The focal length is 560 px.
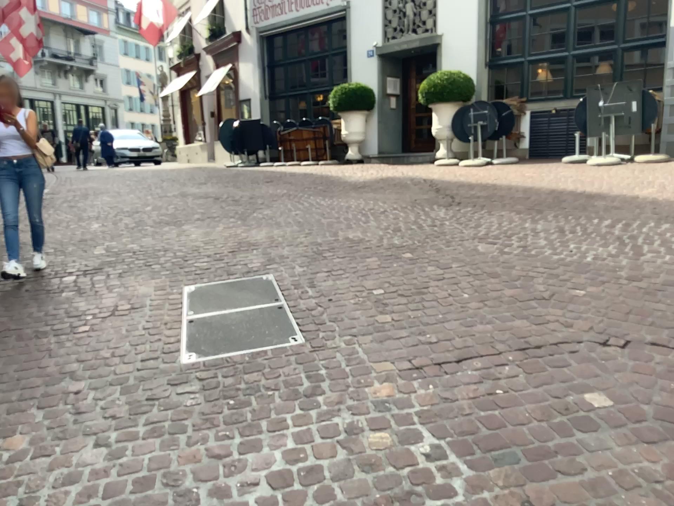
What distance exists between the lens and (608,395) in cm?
234

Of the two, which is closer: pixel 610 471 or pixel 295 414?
pixel 610 471

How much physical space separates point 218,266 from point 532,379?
9.15ft

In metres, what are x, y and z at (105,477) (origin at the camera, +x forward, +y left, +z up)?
(2.03, 0.82, -0.81)

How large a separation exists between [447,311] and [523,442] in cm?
131

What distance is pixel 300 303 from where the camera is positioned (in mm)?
3633

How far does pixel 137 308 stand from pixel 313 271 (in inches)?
51.8

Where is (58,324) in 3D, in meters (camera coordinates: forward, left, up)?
(3.49, 1.71, -0.44)

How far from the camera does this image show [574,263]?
13.1ft

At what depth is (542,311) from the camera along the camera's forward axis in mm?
3232

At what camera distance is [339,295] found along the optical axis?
3725 millimetres

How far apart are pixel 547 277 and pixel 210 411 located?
2466 millimetres

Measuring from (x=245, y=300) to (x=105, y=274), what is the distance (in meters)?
1.45

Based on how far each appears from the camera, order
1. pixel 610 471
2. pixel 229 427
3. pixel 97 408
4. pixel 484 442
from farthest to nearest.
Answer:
pixel 97 408
pixel 229 427
pixel 484 442
pixel 610 471

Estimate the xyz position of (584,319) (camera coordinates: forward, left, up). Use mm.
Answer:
(3086, -1400, -363)

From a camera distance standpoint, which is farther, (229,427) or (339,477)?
(229,427)

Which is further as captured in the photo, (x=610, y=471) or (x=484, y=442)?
(x=484, y=442)

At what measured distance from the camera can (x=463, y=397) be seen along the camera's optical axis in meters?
2.39

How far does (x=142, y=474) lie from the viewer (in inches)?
79.8

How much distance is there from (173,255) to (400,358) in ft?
9.15

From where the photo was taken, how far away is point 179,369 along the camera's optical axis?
111 inches

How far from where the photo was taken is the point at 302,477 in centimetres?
197

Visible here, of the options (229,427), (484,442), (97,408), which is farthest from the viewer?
(97,408)
